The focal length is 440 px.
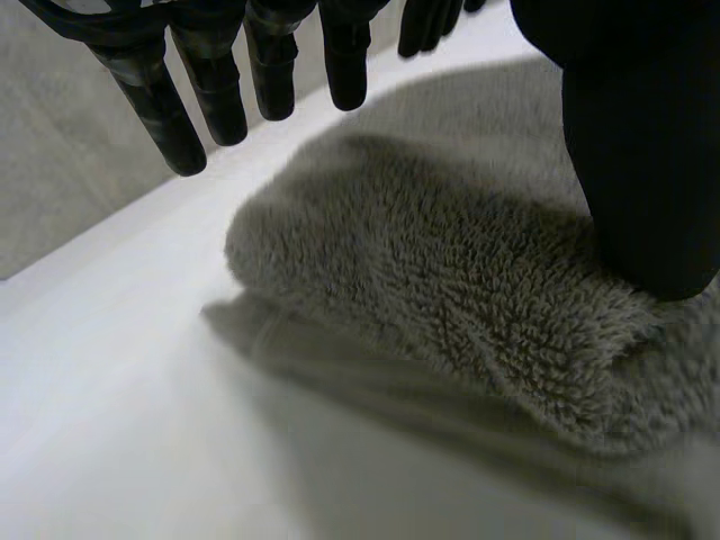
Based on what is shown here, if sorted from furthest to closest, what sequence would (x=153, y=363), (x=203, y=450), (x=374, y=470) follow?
(x=153, y=363), (x=203, y=450), (x=374, y=470)

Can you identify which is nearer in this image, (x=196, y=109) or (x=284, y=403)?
(x=284, y=403)

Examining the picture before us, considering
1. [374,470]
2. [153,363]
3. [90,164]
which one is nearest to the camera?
[374,470]

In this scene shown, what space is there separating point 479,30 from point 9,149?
0.575 meters

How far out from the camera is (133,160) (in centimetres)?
57.5

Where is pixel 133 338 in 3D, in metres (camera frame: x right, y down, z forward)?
(-0.135, 0.038, 0.260)

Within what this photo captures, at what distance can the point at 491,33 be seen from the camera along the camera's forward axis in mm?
519

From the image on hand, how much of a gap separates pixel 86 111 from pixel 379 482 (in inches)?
23.03

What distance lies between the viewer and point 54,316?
1.117 feet

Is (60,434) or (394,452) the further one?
(60,434)

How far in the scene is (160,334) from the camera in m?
0.250

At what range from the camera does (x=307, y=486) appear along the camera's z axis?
0.140 m

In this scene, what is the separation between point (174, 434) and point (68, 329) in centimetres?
18.6

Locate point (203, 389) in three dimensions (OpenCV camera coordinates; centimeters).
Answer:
(-7.1, 5.2, 19.6)

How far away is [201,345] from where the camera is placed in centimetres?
22.4

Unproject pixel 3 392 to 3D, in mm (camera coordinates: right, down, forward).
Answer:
(-220, 73, 270)

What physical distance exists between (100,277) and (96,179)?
9.70 inches

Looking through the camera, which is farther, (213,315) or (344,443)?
(213,315)

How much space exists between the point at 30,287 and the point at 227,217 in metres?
0.245

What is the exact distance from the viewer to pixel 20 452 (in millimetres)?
211

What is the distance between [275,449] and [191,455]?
3.7 cm

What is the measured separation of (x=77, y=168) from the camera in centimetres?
53.9

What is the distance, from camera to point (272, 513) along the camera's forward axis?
0.136m
